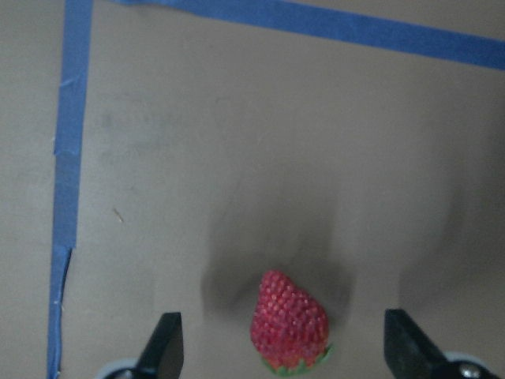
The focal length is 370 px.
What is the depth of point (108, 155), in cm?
14.4
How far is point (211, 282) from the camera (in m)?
0.157
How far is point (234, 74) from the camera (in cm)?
13.7
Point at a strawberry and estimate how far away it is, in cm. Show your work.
Pixel: (289, 321)
Endpoints: (258, 300), (319, 361)
Span in pixels = sqrt((319 - 258)^2 + (361 - 300)^2) = 86 px
Real span ≈ 3.2 cm
Distance = focal length * real span / span in pixels = 370 * 3.2 / 86 = 13.8 cm
